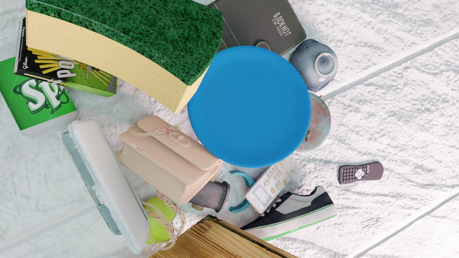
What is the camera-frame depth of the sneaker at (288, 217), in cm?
69.5
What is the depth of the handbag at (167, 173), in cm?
59.6
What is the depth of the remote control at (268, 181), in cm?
68.4
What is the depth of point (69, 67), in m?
0.506
